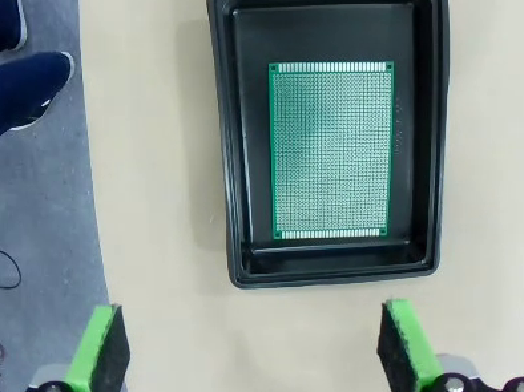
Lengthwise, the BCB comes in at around 118 mm.
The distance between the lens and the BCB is 309 mm.
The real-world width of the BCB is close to 81 mm.
